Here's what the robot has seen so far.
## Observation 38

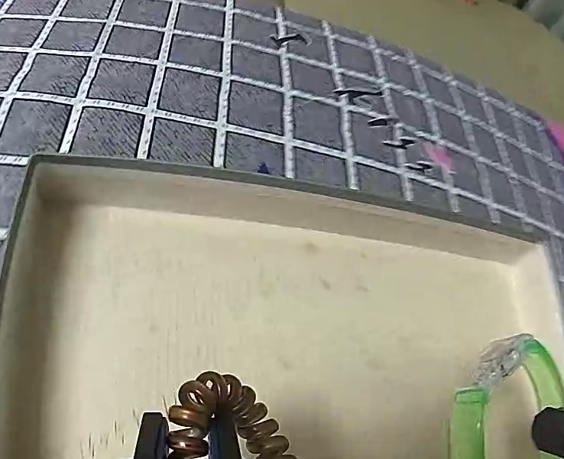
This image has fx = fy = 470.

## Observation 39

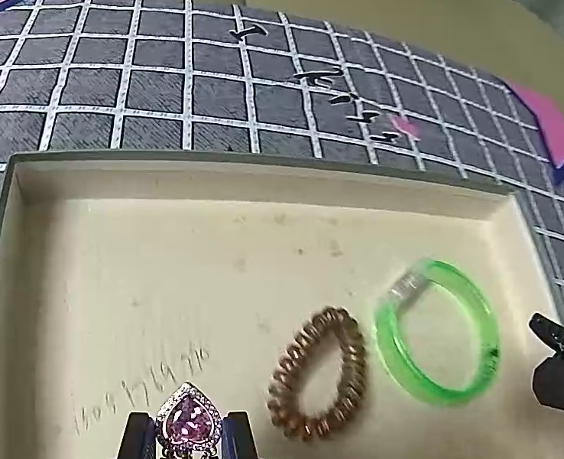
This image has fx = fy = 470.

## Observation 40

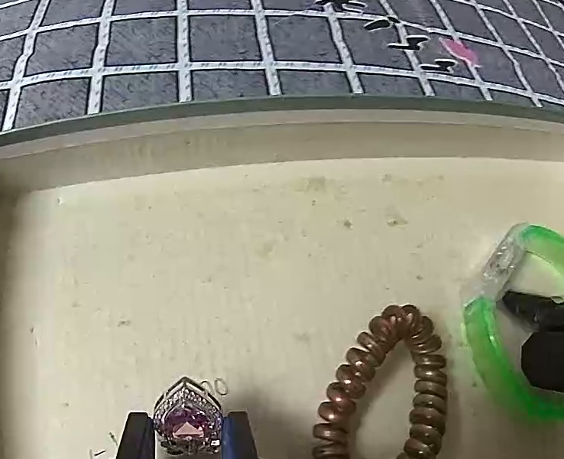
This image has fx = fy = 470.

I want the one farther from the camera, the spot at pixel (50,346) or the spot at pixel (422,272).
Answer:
spot at pixel (422,272)
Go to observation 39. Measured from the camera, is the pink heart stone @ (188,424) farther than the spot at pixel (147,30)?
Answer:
No.
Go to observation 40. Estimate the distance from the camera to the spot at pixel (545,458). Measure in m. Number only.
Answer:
0.14
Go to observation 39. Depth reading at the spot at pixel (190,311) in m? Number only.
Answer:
0.20
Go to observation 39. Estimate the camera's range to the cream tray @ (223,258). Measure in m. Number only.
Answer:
0.22
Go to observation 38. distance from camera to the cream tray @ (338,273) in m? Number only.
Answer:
0.23
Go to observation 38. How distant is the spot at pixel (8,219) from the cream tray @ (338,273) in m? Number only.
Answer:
0.16
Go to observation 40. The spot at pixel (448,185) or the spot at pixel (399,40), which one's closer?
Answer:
spot at pixel (448,185)
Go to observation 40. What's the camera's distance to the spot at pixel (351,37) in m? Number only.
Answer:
0.24
